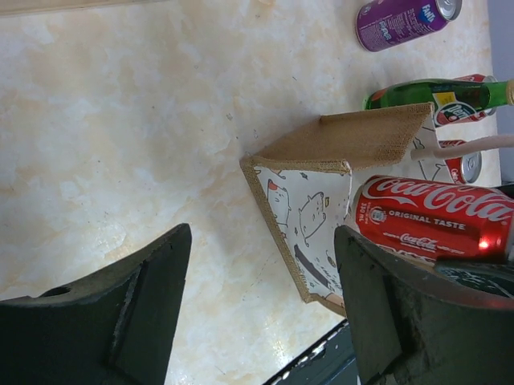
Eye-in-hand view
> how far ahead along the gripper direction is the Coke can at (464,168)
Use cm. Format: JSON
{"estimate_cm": 20.6}
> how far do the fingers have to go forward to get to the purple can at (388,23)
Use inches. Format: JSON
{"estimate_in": 13.2}
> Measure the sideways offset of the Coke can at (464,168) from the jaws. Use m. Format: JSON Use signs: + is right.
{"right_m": 0.262}
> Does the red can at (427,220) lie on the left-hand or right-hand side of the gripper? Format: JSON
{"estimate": "right"}
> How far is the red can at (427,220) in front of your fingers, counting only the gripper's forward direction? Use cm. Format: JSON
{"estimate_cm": 5.2}
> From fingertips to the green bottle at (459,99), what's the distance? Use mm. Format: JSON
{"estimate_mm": 334}
